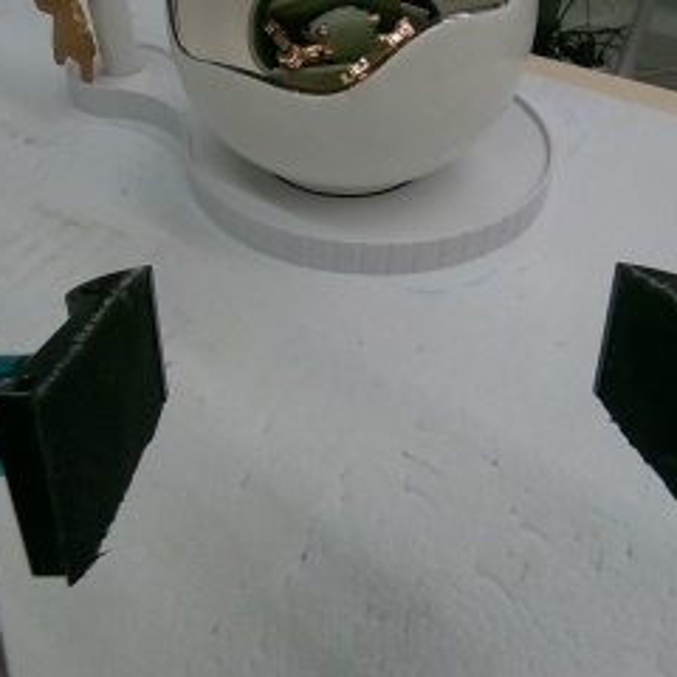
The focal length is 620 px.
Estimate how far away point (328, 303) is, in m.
0.23
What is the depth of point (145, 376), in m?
0.10
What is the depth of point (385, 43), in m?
0.18
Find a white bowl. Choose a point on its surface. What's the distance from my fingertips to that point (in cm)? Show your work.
Where the fingertips would meet: pixel (380, 373), depth ≈ 11.2 cm
White bowl: pixel (356, 139), depth ≈ 20.2 cm
Ahead = object depth - fingertip depth = 20.2 - 11.2 = 9.0 cm
Right of the fingertips ≈ -0.1 cm
Down from the fingertips ≈ -7.2 cm
Straight-line distance = sqrt(ahead^2 + right^2 + down^2) = sqrt(9.0^2 + (-0.1)^2 + (-7.2)^2) = 11.5 cm
